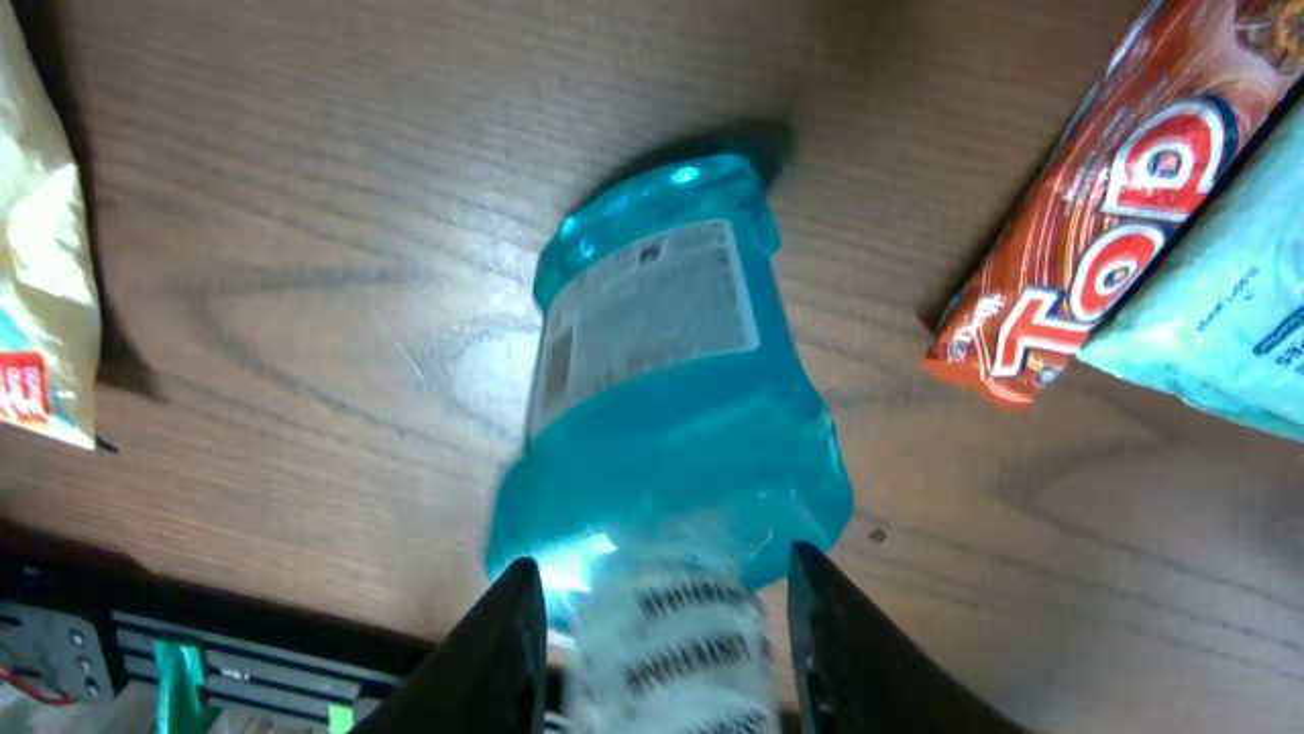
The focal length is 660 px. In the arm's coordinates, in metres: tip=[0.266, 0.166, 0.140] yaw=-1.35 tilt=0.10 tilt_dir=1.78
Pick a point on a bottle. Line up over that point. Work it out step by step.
Bottle: pixel (663, 347)
Spot straight below the gripper: (659, 508)
Gap right in the image ≈ -0.003 m
Gap up in the image ≈ 0.015 m
Image right, in the arm's axes = (cos(yaw), sin(yaw)) = (cos(-1.35), sin(-1.35)) = (0.219, -0.976)
Image up, in the arm's axes = (-sin(yaw), cos(yaw)) = (0.976, 0.219)
Move = gap right × image right + gap up × image up = -0.003 × (0.219, -0.976) + 0.015 × (0.976, 0.219) = (0.014, 0.006) m
Target = tip + move = (0.266, 0.166) + (0.014, 0.006) = (0.280, 0.172) m
Distance to move = √(0.014² + 0.006²) = 0.015 m
Lined up before the move (within 0.02 m)? 0.015 < 0.02, so yes
